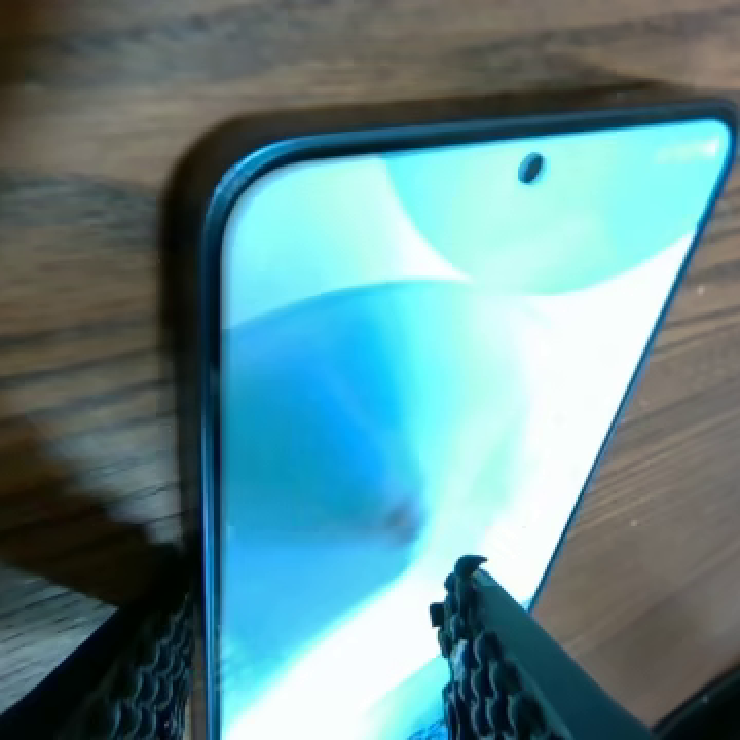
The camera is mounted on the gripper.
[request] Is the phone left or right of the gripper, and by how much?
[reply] 1.7 centimeters to the right
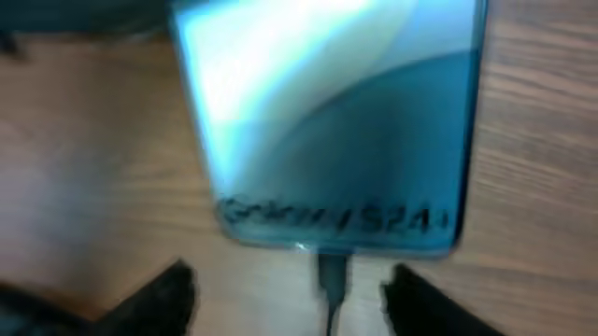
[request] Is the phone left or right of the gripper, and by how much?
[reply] 0.9 centimeters to the right
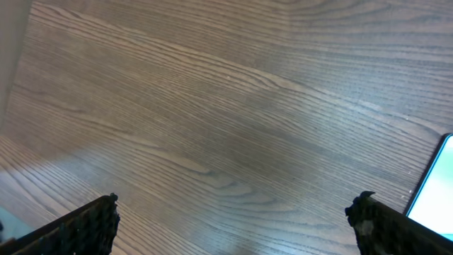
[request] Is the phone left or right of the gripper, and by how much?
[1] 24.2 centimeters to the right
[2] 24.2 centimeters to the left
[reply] [1]
